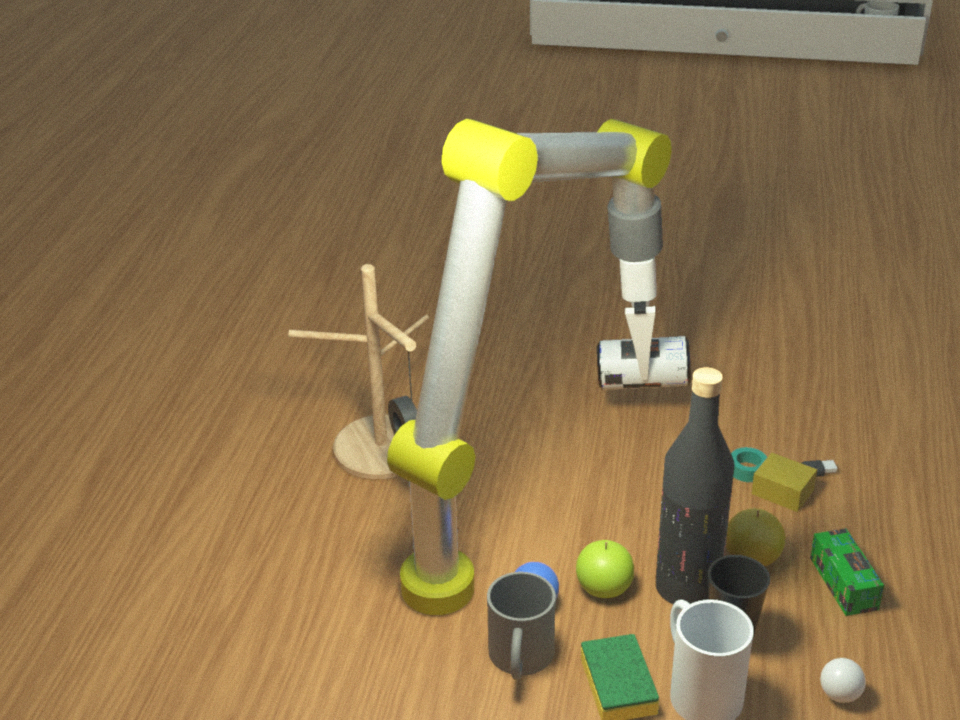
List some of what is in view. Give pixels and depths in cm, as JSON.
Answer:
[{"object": "sponge", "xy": [619, 678], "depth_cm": 140.9}, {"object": "mug", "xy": [521, 636], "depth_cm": 140.0}]

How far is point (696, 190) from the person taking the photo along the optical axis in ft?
7.788

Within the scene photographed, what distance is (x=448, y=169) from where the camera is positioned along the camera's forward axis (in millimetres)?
1336

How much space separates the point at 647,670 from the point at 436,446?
328 millimetres

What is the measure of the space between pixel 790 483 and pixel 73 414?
97.9 centimetres

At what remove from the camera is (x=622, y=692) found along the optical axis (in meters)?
1.393

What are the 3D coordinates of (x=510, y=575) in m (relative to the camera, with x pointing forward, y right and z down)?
(1.459, 0.033, 0.236)

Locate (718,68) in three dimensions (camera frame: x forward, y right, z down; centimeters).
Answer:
(282.9, 50.7, -62.0)

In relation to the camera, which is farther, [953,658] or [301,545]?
[301,545]

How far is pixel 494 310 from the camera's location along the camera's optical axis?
2.060 m

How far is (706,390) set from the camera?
1.381 metres

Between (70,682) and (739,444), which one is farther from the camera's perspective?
(739,444)

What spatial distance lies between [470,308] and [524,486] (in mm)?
414

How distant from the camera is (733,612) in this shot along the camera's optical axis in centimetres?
138.3

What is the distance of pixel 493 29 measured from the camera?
9.981 ft

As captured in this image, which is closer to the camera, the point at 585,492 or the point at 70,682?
the point at 70,682

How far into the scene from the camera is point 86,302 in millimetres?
2103

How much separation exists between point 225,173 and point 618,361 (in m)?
1.028
